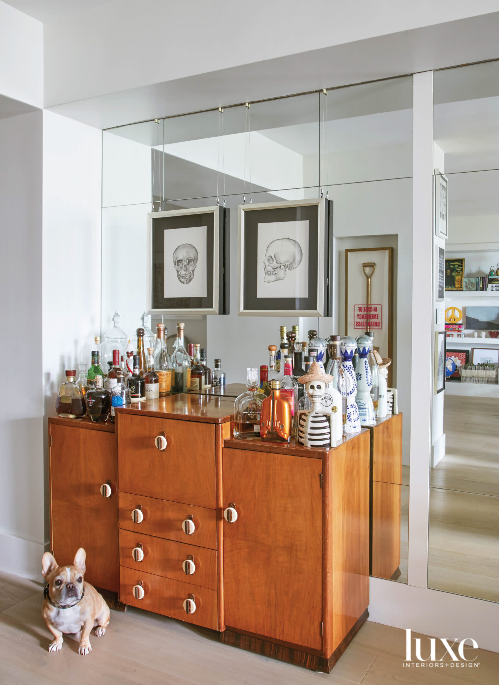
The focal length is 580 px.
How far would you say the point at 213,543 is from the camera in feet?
7.18

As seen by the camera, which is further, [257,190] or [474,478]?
[257,190]

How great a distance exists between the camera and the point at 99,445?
2504 mm

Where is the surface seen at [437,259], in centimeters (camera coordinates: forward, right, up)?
(225, 73, 33)

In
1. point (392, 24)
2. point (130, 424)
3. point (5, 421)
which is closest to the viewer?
point (392, 24)

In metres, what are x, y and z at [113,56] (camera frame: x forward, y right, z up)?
(2.58, -0.61, 1.28)

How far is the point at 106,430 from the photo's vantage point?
249 centimetres

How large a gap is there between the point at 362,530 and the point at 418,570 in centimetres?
27

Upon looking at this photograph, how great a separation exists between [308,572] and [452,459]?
719 mm

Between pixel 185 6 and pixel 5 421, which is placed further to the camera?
pixel 5 421

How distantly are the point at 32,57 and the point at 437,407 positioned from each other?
7.98ft

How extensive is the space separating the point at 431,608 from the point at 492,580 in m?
0.27

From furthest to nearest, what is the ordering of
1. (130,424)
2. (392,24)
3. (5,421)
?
(5,421)
(130,424)
(392,24)

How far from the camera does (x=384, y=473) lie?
7.68 feet

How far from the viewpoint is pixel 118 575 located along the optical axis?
2.49 m

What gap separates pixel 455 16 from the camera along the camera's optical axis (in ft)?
6.07

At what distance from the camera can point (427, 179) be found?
7.36ft

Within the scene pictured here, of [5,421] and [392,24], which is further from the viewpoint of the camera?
[5,421]

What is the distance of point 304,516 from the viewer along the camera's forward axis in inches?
79.6

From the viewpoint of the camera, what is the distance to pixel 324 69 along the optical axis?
7.37 ft

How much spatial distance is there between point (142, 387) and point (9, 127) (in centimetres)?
147

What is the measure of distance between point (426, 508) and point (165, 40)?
2.21 meters

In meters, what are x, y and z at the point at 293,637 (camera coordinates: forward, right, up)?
(2.07, 0.16, -1.06)
